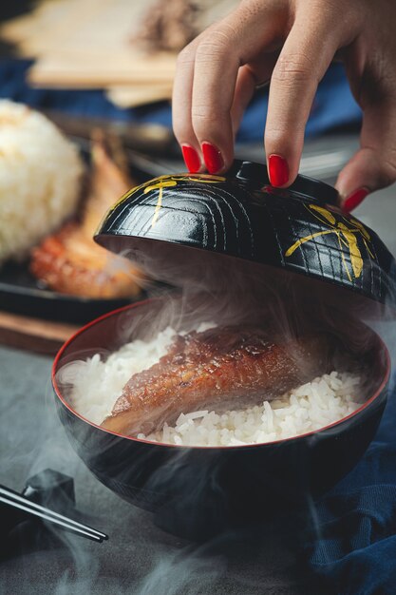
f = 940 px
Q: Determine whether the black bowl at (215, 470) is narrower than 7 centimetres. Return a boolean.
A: false
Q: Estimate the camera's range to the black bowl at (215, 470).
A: Maybe 15.5 inches.
